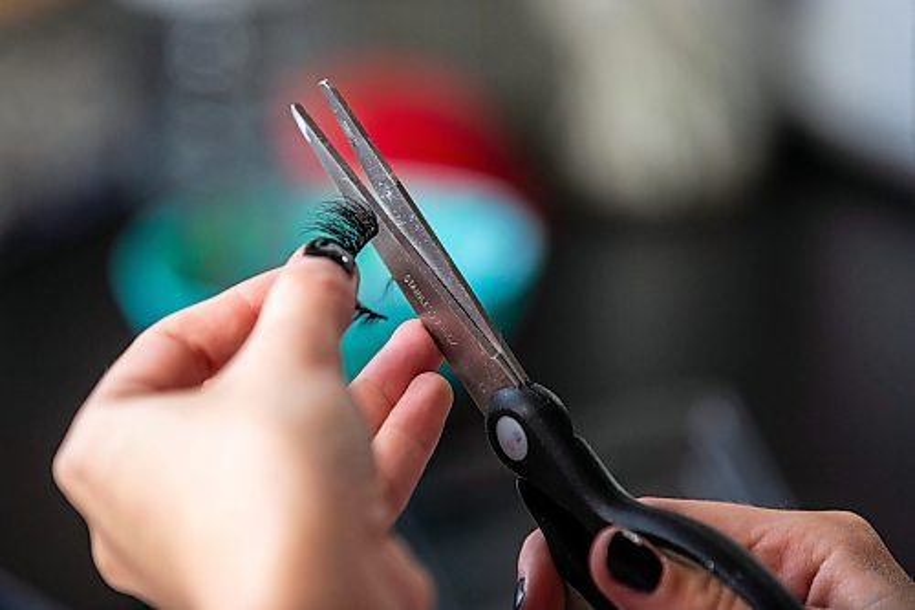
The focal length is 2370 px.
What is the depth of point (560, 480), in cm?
57.3
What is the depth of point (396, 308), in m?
0.597
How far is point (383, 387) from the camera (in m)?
0.578
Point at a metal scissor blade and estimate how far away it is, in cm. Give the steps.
Location: (419, 281)
Opposite edges: (295, 105), (496, 391)
Span in pixels = sqrt((496 - 295)**2 + (391 - 105)**2) = 350 px
True span ~ 8.7 cm
Depth = focal length * true span / span in pixels = 2370 * 8.7 / 350 = 58.9 cm
